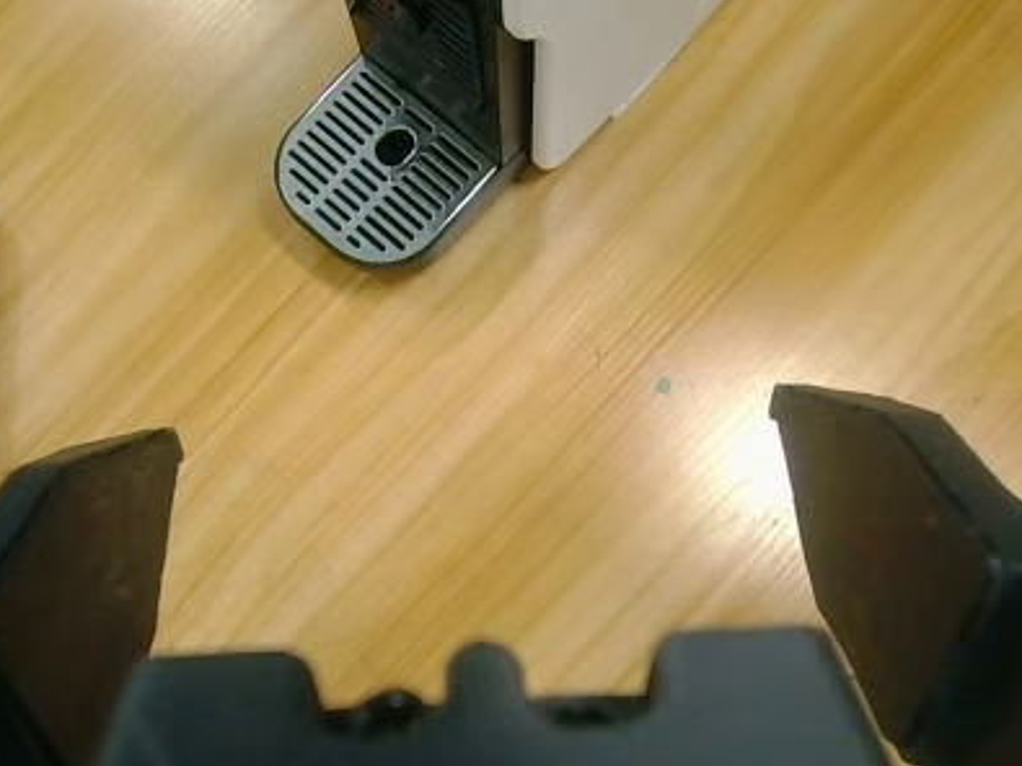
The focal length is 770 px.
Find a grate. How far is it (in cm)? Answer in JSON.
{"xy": [379, 174], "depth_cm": 33.9}
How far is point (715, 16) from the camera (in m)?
0.366
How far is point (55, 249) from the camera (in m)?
0.367
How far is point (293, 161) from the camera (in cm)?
34.1
